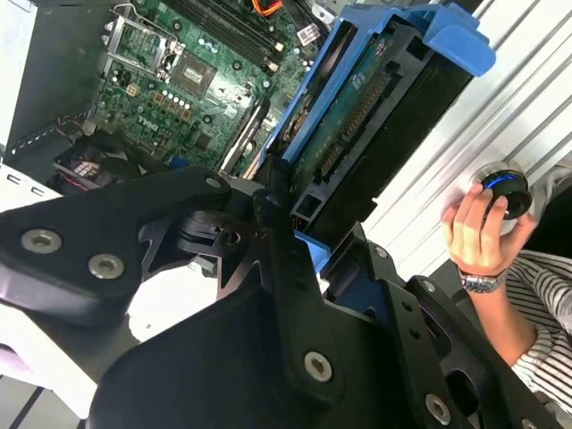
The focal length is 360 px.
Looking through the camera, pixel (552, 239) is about 26.9 in away.
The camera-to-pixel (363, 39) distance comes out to 4.8 in.
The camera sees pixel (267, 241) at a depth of 3.6 in.
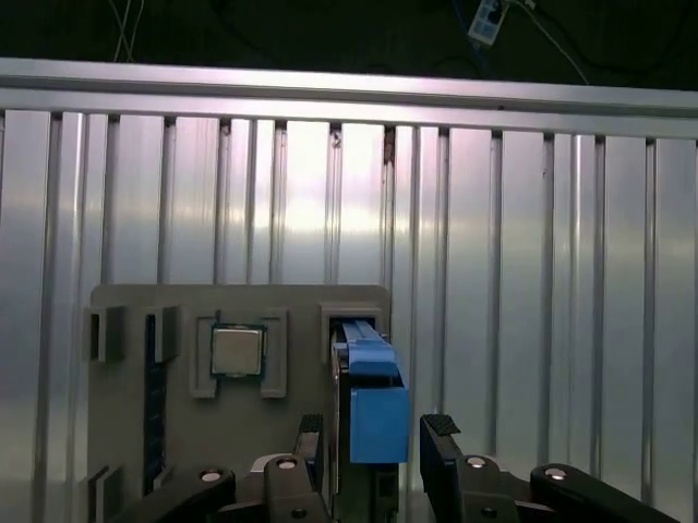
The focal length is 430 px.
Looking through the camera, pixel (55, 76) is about 12.0 in away.
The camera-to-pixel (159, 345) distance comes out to 10.9 in.
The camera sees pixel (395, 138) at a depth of 12.6 in.
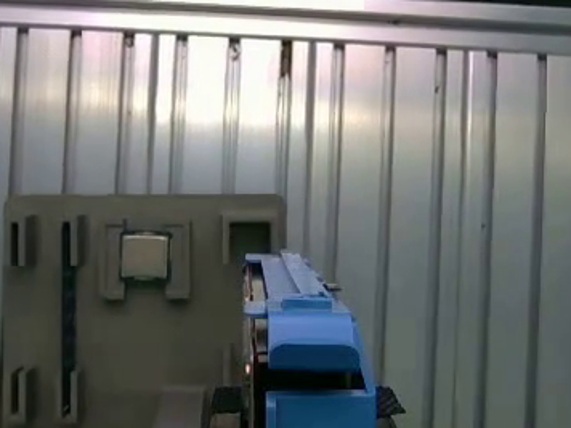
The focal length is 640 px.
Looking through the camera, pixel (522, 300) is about 19.9 in away.
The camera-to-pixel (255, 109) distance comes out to 18.9 in.
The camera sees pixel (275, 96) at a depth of 19.0 in.
